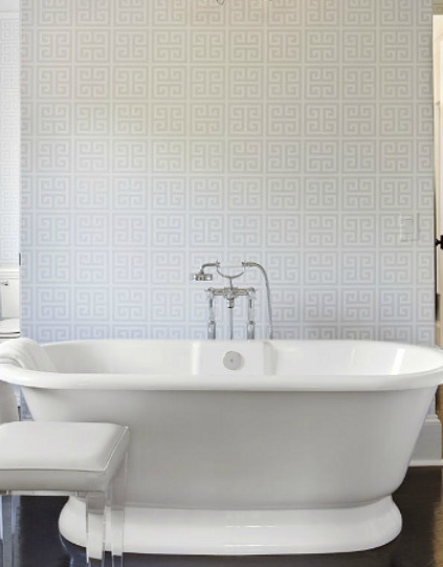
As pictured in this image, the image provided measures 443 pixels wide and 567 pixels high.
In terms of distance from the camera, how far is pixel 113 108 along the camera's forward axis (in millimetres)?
3416

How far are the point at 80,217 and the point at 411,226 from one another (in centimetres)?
162

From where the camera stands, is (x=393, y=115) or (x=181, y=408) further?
(x=393, y=115)

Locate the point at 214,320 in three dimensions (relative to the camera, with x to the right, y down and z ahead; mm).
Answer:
(-32, 164, 3233)

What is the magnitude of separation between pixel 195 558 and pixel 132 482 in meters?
0.33

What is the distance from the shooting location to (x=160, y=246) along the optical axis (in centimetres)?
348

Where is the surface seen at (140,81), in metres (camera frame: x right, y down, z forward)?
(-0.39, -0.99, 3.39)

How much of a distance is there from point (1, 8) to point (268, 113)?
8.86 ft

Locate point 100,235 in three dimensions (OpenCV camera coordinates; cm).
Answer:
(-60, -24, 349)

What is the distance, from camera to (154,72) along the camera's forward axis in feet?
11.1

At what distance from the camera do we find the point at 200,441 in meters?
2.46

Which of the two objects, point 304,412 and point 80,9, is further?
point 80,9

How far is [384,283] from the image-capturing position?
344cm

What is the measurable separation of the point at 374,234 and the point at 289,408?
4.29 ft

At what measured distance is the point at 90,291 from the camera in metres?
3.52

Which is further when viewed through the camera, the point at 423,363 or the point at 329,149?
the point at 329,149

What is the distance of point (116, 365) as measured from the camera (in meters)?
3.14

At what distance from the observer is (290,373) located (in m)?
3.09

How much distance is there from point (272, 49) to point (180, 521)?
7.04 ft

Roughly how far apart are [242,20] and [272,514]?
2.22m

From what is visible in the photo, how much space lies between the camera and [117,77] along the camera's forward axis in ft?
11.1
